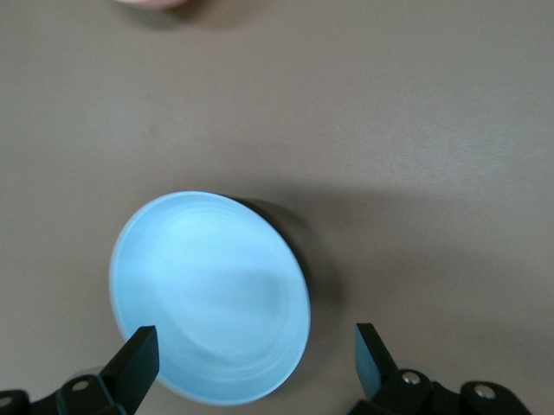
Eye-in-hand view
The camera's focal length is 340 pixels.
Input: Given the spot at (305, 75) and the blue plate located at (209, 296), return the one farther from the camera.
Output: The blue plate located at (209, 296).
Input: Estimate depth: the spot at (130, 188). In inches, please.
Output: Approximately 13.6 in.
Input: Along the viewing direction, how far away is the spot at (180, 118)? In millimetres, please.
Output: Approximately 321 mm.
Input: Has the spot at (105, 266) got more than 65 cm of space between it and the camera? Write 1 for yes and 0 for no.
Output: 0
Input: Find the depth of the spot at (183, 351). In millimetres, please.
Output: Approximately 329 mm.
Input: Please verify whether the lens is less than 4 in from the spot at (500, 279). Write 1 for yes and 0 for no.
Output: 0
